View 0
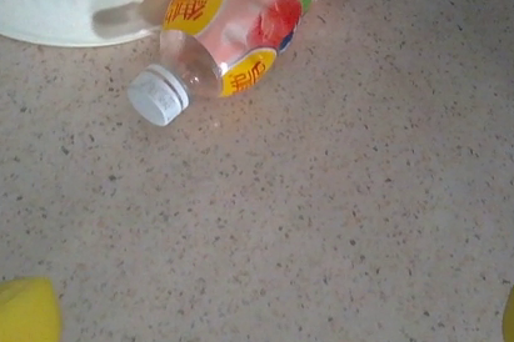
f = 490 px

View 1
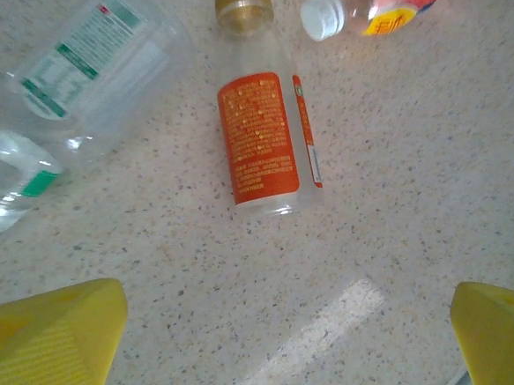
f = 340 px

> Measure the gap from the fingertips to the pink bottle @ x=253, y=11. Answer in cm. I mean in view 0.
The pink bottle @ x=253, y=11 is 20.7 centimeters away.
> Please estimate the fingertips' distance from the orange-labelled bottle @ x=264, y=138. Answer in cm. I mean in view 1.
The gap is 12.3 centimeters.
